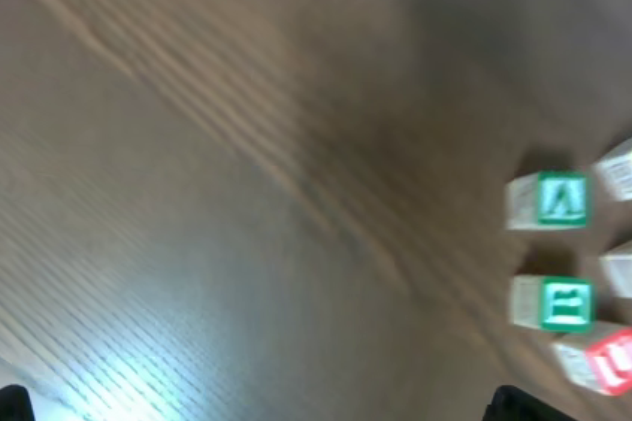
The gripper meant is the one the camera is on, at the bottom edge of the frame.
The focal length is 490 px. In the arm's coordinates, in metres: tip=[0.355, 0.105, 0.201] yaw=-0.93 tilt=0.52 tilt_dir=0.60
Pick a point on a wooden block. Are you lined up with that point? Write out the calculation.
Wooden block: pixel (604, 357)
Spot straight below the gripper: (243, 318)
Error right in the image ≈ 0.204 m
Error up in the image ≈ -0.017 m
Image right, in the arm's axes = (cos(yaw), sin(yaw)) = (cos(-0.93), sin(-0.93)) = (0.598, -0.802)
Image up, in the arm's axes = (-sin(yaw), cos(yaw)) = (0.802, 0.598)
Move = error right × image right + error up × image up = 0.204 × (0.598, -0.802) + (-0.017) × (0.802, 0.598) = (0.108, -0.174) m
Goal = tip + move = (0.355, 0.105) + (0.108, -0.174) = (0.463, -0.069) m
Distance to move = √(0.108² + (-0.174)²) = 0.205 m
Lined up (within 0.02 m)? 0.205 ≥ 0.02, so no
